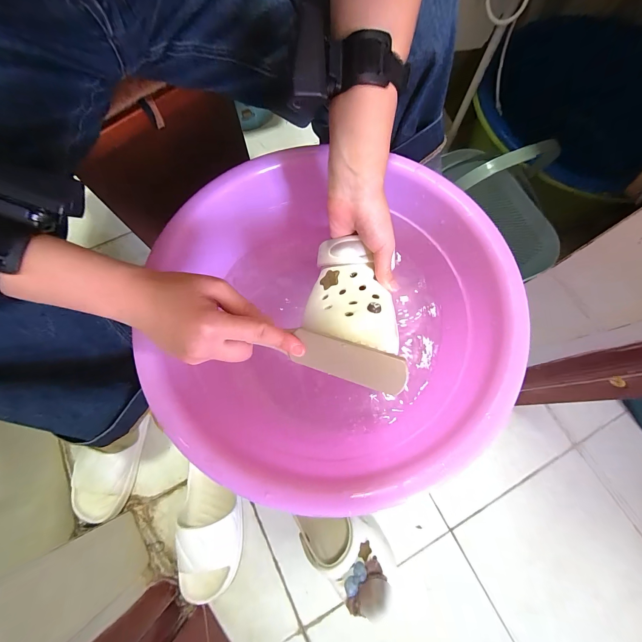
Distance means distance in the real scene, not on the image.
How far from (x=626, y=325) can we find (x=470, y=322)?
0.567 feet

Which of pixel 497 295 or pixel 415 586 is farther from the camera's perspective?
pixel 415 586

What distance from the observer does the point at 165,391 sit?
0.284 meters

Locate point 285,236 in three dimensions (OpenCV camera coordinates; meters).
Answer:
(-0.057, -0.135, 0.461)

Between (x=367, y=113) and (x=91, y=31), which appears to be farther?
(x=91, y=31)

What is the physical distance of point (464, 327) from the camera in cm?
36.7

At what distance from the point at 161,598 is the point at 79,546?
0.156 meters

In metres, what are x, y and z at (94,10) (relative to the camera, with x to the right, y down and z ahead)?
(-0.229, -0.314, 0.292)

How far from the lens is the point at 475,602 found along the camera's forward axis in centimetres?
49.6

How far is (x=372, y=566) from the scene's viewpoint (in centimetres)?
46.4

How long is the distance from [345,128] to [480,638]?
30.25 inches

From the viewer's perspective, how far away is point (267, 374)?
16.21 inches

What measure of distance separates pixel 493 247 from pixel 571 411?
0.494 metres

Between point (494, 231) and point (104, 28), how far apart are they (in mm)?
481

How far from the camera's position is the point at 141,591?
46.8cm

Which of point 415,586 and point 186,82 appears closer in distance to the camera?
point 186,82

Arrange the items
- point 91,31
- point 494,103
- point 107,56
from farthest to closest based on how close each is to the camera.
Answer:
point 494,103 > point 107,56 > point 91,31

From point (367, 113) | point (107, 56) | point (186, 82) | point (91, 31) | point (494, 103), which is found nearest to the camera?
point (367, 113)

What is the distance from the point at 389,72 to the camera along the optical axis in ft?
0.787

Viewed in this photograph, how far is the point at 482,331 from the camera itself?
1.092 ft

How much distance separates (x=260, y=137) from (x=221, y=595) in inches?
40.30

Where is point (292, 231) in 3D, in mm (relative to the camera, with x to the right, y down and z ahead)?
(-45, -143, 459)

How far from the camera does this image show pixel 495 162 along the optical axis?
1.401ft
